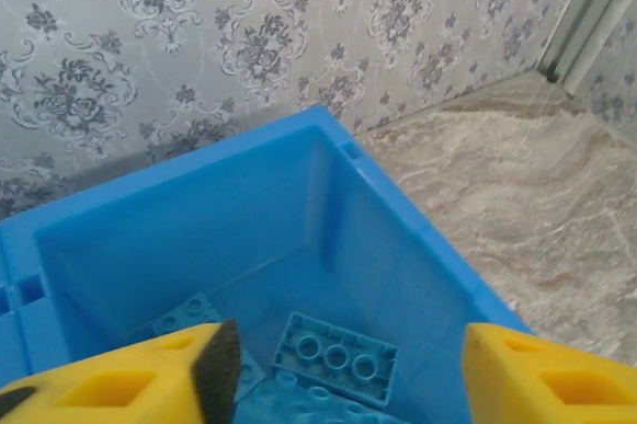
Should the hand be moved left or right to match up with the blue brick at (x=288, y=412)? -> left
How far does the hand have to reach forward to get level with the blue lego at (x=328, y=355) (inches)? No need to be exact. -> 4 inches
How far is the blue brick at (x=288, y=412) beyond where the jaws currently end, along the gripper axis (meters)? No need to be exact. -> 0.07 meters
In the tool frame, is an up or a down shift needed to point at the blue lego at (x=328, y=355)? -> down
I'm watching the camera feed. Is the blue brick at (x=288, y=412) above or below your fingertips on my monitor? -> below
